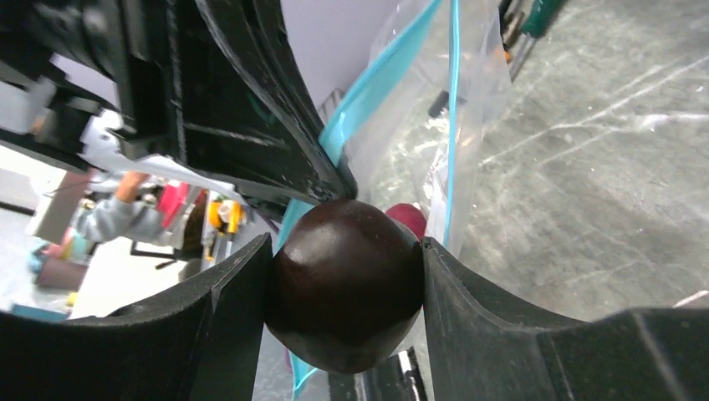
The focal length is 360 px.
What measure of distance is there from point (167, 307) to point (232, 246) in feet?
2.58

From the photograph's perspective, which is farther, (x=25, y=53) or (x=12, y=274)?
(x=12, y=274)

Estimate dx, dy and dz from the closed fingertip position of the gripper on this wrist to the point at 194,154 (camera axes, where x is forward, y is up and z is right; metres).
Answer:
(0.023, 0.040, -0.074)

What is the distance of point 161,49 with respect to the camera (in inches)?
5.77

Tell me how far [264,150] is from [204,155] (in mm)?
32

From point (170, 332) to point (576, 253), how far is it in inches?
10.86

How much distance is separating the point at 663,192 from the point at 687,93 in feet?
0.24

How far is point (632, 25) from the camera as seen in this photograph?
0.29m

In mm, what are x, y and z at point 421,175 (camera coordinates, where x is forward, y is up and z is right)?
(425, 28, 71)

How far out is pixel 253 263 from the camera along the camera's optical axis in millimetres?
118

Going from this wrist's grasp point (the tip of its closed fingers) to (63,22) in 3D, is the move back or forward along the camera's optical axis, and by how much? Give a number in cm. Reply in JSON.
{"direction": "forward", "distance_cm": 2.2}

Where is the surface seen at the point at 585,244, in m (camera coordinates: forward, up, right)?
(0.260, -0.033, 0.163)

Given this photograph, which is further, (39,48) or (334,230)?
(39,48)

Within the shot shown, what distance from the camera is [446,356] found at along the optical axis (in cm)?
10.4

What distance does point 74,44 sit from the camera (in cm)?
17.5

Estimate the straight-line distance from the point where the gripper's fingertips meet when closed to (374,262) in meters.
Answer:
0.03

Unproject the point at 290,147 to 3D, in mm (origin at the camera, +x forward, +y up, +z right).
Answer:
(161, 23, -31)

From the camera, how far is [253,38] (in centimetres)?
15.3

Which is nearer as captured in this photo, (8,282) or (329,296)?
(329,296)

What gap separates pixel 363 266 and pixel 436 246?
0.03 metres

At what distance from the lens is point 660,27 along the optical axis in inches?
10.92

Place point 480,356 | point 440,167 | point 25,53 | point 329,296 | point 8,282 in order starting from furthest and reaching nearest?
point 8,282 > point 440,167 > point 25,53 > point 329,296 > point 480,356

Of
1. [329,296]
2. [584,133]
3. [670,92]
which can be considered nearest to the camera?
[329,296]

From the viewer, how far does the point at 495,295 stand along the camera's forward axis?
8.6 centimetres

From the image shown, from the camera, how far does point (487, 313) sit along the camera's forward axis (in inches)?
2.88

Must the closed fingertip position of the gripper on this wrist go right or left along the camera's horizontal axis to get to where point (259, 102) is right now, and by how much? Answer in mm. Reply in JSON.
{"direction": "left", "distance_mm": 39}

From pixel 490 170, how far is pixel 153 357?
33.5 cm
